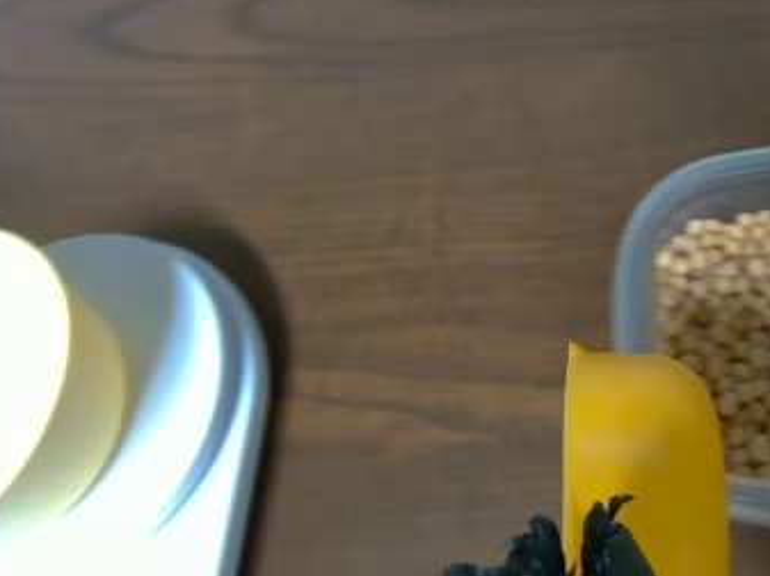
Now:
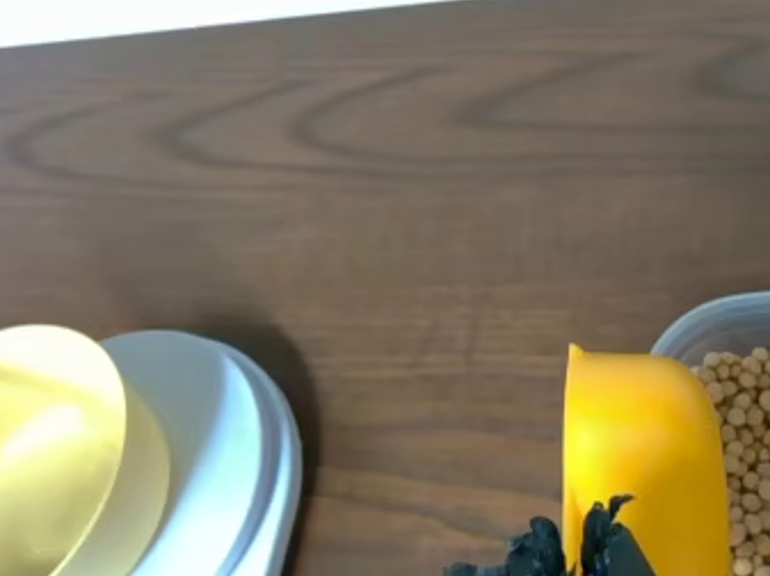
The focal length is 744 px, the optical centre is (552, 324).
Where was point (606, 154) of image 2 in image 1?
[573, 26]
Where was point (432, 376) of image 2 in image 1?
[400, 269]
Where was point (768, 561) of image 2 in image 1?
[763, 428]
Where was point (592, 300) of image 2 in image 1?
[565, 182]
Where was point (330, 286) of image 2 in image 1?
[284, 182]
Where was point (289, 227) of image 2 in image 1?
[235, 122]
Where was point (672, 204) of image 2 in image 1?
[646, 76]
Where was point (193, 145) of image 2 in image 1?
[122, 39]
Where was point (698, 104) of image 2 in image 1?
out of view
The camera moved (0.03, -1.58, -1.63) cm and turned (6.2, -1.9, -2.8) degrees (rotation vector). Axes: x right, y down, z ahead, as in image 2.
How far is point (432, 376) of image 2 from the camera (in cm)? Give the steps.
Same point in image 1: (400, 269)
Lens distortion: small
Without the rotation = (400, 269) rotated by (-6.2, 1.9, 2.8) degrees = (427, 343)
Disparity in y = 343 - 376 = -33 px
Pixels from centre = 343 - 324 = 19 px
Depth = (focal length * move down - pixels from centre * move ahead) / disparity = (744 * (-1.58) - 19 * (-1.63)) / (-33) = (-1175.52 - (-30.97)) / (-33) = -1144.55 / (-33) = 34.7 cm
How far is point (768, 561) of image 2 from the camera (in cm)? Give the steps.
Same point in image 1: (763, 428)
Lens distortion: small
Without the rotation = (763, 428) rotated by (-6.2, 1.9, 2.8) degrees = (787, 524)
Disparity in y = 524 - 561 = -37 px
Pixels from centre = 524 - 324 = 200 px
Depth = (focal length * move down - pixels from centre * move ahead) / disparity = (744 * (-1.58) - 200 * (-1.63)) / (-37) = (-1175.52 - (-326)) / (-37) = -849.52 / (-37) = 23.0 cm
